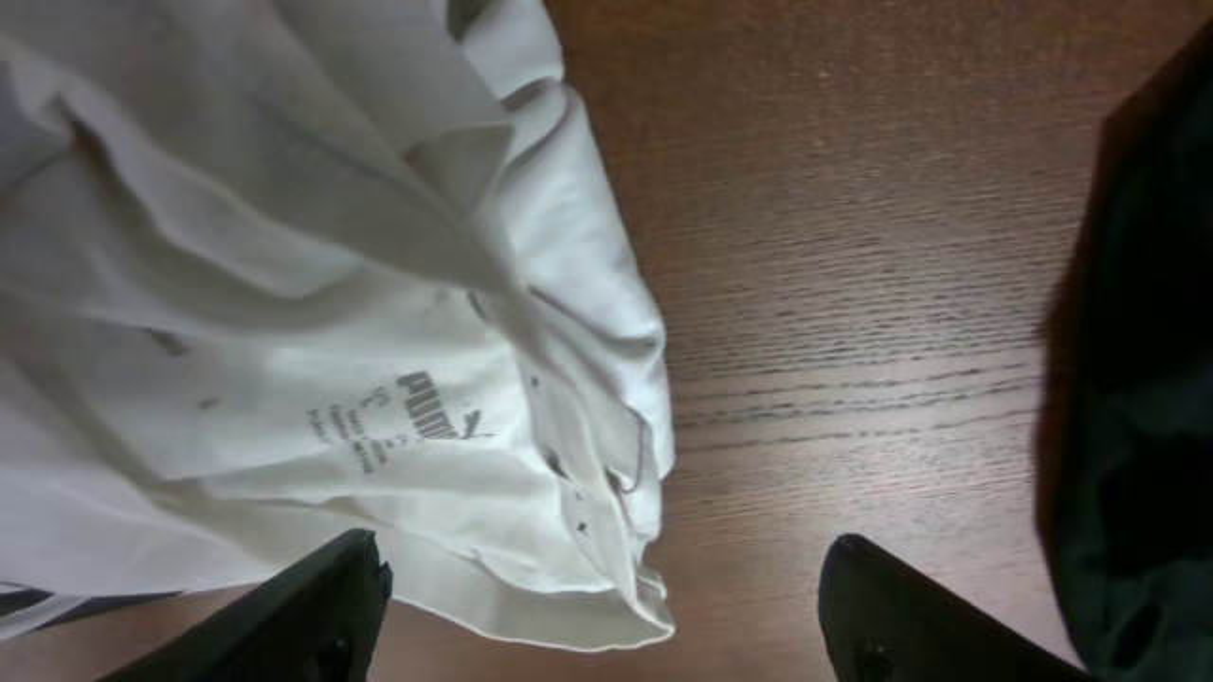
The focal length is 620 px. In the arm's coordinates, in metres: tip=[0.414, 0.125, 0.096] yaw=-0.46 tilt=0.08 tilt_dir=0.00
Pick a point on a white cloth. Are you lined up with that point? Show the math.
White cloth: at (334, 338)
Where the gripper would land: (582, 358)
Error right in the image ≈ -0.065 m
Error up in the image ≈ 0.007 m
Image right, in the arm's axes = (cos(yaw), sin(yaw)) = (cos(-0.46), sin(-0.46)) = (0.896, -0.444)
Image up, in the arm's axes = (-sin(yaw), cos(yaw)) = (0.444, 0.896)
Move = error right × image right + error up × image up = -0.065 × (0.896, -0.444) + 0.007 × (0.444, 0.896) = (-0.055, 0.035) m
Target = tip + move = (0.414, 0.125) + (-0.055, 0.035) = (0.359, 0.160) m
Distance to move = √((-0.055)² + 0.035²) = 0.065 m
Lined up (within 0.02 m)? 0.065 ≥ 0.02, so no
